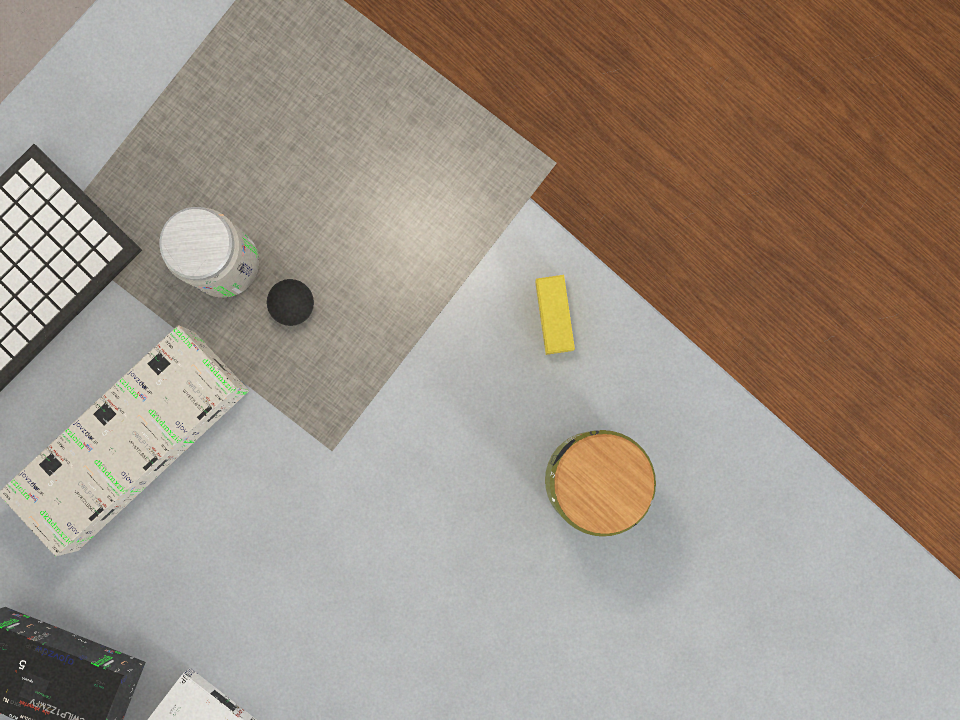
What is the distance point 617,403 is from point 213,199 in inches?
15.41

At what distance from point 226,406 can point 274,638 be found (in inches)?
7.98

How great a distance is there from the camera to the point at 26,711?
1.19 m

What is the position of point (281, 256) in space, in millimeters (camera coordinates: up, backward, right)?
(89, -1282, -172)

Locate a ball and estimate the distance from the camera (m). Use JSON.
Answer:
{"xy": [290, 302], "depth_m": 1.239}

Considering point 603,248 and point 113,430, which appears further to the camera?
point 603,248

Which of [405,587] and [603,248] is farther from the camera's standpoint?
[603,248]

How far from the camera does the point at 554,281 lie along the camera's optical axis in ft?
4.11

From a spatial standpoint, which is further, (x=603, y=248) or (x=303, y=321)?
(x=603, y=248)

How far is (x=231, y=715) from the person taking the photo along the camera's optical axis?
1.23 m

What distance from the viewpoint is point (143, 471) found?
120.4 cm

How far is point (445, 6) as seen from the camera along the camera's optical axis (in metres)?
2.12

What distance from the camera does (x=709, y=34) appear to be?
83.33 inches

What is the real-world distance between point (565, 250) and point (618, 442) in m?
0.21

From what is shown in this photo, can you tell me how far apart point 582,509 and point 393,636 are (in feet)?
0.75

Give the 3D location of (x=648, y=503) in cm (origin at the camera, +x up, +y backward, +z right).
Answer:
(-11.1, -114.4, 13.0)

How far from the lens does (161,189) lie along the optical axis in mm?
1286

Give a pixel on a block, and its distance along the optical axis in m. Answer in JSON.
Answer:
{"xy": [554, 314], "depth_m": 1.251}

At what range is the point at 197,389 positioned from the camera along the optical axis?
3.960 feet
